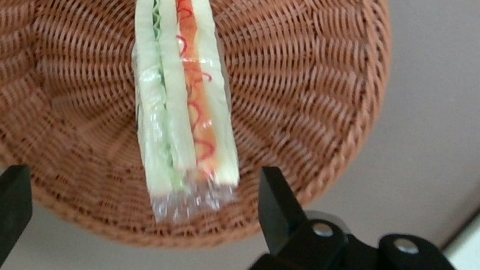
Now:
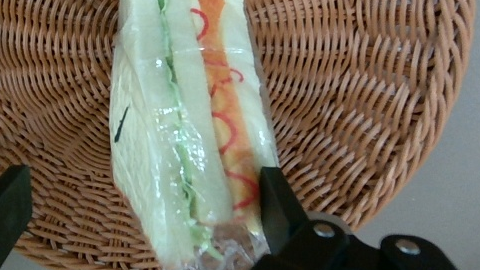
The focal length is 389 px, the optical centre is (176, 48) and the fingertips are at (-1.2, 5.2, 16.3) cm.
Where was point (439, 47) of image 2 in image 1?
[369, 44]
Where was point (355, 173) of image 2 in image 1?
[327, 140]
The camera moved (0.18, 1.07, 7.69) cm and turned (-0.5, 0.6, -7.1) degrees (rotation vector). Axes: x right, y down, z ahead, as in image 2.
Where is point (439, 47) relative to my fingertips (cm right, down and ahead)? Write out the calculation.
In image 1: (369, 44)
Lens distortion: small
Without the rotation = (369, 44) rotated by (0.5, -0.6, 7.1) degrees = (363, 64)
Shift in x = 363 - 439 = -76 px
Pixels from centre = 363 - 176 = 187 px
Depth = (focal length * move right - pixels from centre * move ahead) / shift = (389 * 0.18 - 187 * 7.69) / (-76) = (70.02 - 1438.03) / (-76) = -1368.01 / (-76) = 18.0 cm
Right of the camera = (x - centre x) * depth / focal length = (439 - 176) * 18.0 / 389 = 12.2 cm
Down from the camera = (y - centre y) * depth / focal length = (47 - 48) * 18.0 / 389 = 0.0 cm
From the fingertips = (right, down, depth) - fingertips = (12.2, 0.0, 18.0) - (-1.2, 5.2, 16.3) = (13.4, -5.2, 1.7) cm
If I closed now, would that point be between the fingertips? no
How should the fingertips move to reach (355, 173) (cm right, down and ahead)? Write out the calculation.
In image 1: (327, 140)
Lens distortion: small
Without the rotation = (327, 140) rotated by (0.5, -0.6, 7.1) degrees = (310, 154)
Shift in x = 310 - 355 = -45 px
Pixels from centre = 310 - 176 = 134 px
Depth = (focal length * move right - pixels from centre * move ahead) / shift = (389 * 0.18 - 134 * 7.69) / (-45) = (70.02 - 1030.46) / (-45) = -960.44 / (-45) = 21.3 cm
Right of the camera = (x - centre x) * depth / focal length = (355 - 176) * 21.3 / 389 = 9.8 cm
Down from the camera = (y - centre y) * depth / focal length = (173 - 48) * 21.3 / 389 = 6.8 cm
From the fingertips = (right, down, depth) - fingertips = (9.8, 6.8, 21.3) - (-1.2, 5.2, 16.3) = (11.0, 1.6, 5.0) cm
If I closed now, would that point be between the fingertips? no
